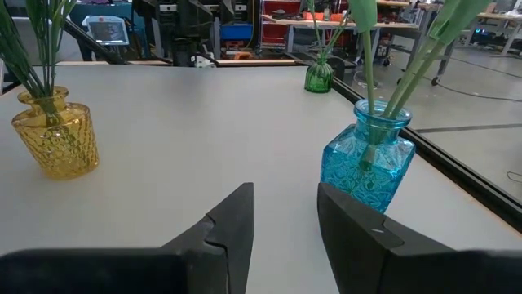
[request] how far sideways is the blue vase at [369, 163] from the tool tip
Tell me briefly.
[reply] Maybe 3.0 in right.
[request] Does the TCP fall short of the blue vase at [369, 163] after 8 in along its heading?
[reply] No
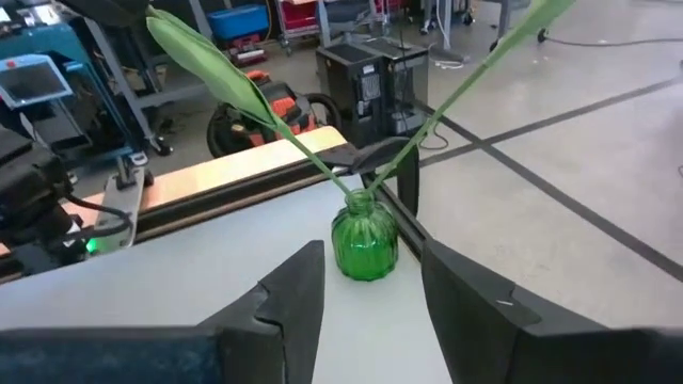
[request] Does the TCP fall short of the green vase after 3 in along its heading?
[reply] Yes
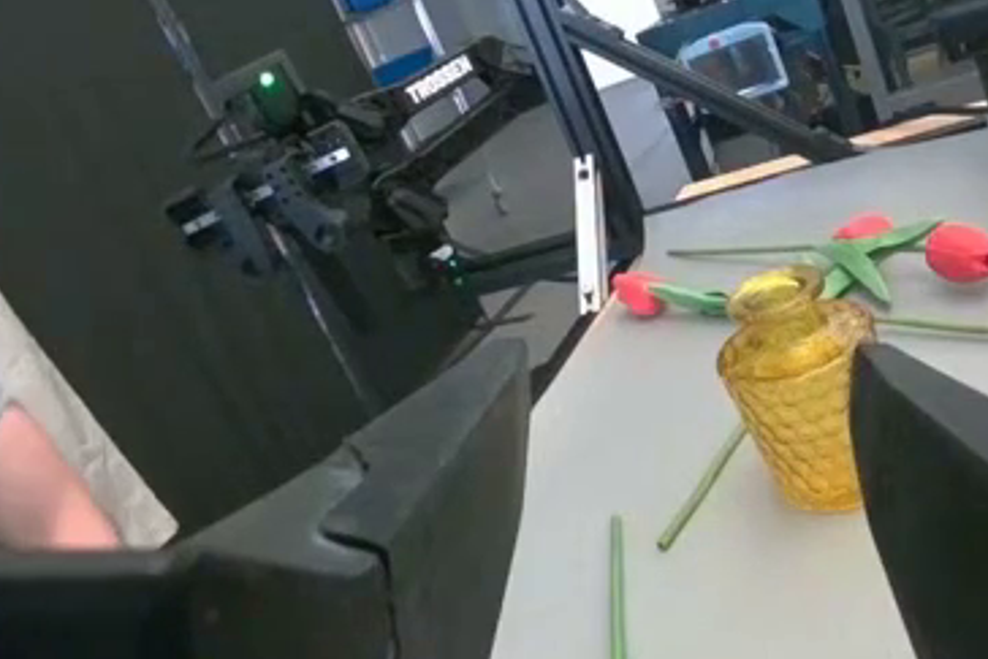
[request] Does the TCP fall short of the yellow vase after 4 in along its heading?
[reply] Yes
